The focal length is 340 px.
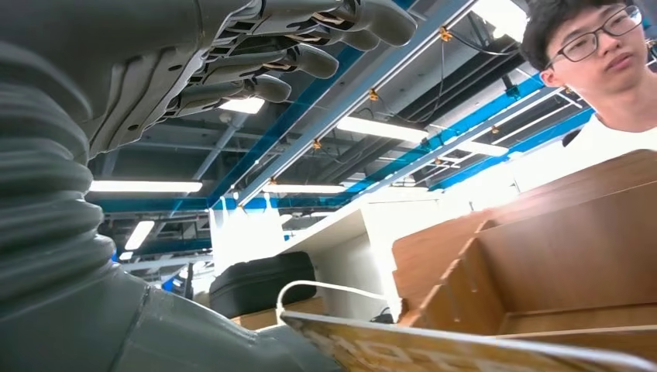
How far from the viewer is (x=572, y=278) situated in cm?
16.8

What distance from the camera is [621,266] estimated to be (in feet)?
0.505

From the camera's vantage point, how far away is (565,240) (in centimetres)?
17.0

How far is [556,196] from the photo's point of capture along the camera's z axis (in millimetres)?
193

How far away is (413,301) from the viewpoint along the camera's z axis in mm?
274

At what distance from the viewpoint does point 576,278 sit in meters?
0.166

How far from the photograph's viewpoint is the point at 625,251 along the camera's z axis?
15.3cm

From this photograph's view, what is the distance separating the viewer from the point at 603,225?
0.159m

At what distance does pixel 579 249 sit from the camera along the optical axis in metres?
0.166
